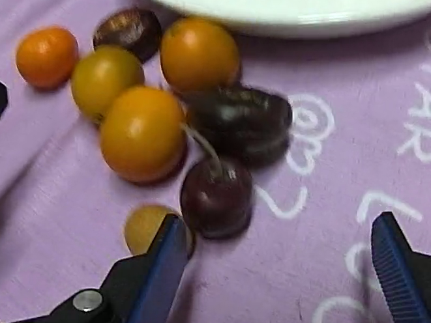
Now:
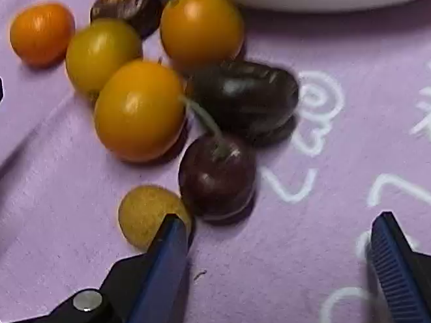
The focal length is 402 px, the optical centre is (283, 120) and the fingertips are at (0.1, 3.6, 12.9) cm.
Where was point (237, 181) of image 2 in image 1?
[234, 200]
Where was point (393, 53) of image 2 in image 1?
[382, 76]
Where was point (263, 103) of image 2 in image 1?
[258, 127]
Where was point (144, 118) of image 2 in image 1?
[147, 141]
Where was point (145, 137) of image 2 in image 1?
[147, 159]
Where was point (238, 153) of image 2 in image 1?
[234, 174]
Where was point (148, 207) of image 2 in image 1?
[151, 223]
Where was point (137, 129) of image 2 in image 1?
[140, 152]
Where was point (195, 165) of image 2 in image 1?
[195, 186]
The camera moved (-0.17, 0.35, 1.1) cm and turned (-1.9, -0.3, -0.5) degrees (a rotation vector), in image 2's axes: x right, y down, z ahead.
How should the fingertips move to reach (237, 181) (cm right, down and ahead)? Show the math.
Match in image 1: (234, 200)
Lens distortion: small
Corrected for the turn = (234, 200) rotated by (1.9, 0.3, 0.5) degrees = (236, 186)
Disparity in y = 186 − 181 = 5 px, too small to triangulate
Depth by eye ≈ 13.0 cm
Right of the camera = (x − centre x) × depth ÷ focal length = (237 − 283) × 13.0 ÷ 402 = -1.5 cm
Down from the camera = (y − centre y) × depth ÷ focal length = (181 − 120) × 13.0 ÷ 402 = 2.0 cm
From the fingertips = (right, down, depth) − fingertips = (-1.5, 2.0, 13.0) − (0.1, 3.6, 12.9) = (-1.6, -1.6, 0.1) cm
Between the fingers? maybe
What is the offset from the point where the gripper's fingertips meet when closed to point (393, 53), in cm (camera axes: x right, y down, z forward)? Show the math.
Match in image 1: (382, 76)
Lens distortion: too large to triangulate
Depth by eye ≈ 17.9 cm
Right of the camera ≈ 5.1 cm
Down from the camera ≈ -3.1 cm
From the fingertips = (right, down, depth) − fingertips = (5.1, -3.1, 17.9) − (0.1, 3.6, 12.9) = (5.0, -6.7, 5.0) cm
Between the fingers? no
